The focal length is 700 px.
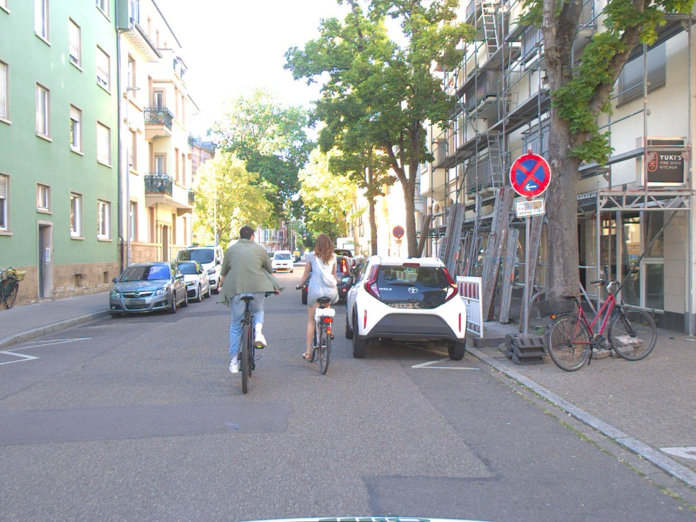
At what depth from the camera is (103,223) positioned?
94.9 feet

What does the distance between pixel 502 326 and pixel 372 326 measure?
607 centimetres

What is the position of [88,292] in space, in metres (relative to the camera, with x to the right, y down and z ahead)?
(-9.79, 1.14, 26.37)

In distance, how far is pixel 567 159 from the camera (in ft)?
34.9

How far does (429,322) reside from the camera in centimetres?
1042

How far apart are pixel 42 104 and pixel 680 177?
1877 centimetres

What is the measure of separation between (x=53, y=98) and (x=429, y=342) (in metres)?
17.6

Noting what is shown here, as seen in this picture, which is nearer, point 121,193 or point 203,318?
point 203,318

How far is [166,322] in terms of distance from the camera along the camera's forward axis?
17763 mm

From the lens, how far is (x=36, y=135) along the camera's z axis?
70.6ft

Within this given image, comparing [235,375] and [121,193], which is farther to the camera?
[121,193]

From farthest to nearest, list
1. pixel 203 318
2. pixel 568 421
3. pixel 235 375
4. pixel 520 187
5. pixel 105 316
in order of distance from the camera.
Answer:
pixel 105 316, pixel 203 318, pixel 520 187, pixel 235 375, pixel 568 421

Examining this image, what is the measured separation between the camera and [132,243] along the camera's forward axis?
32.7 meters

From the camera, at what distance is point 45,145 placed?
22273mm

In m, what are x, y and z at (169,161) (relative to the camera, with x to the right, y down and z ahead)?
(-9.71, -5.18, 38.04)

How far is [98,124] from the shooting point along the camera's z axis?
2795 centimetres

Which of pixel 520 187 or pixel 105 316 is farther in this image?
pixel 105 316

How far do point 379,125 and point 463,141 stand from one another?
7.38 m

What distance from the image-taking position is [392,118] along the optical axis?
2147cm

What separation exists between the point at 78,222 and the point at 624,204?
19.6m

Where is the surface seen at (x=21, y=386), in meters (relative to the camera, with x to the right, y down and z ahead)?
(-4.16, 1.53, 8.92)

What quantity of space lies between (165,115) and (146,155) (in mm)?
2186

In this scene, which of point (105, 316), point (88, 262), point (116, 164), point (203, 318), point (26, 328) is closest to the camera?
point (26, 328)
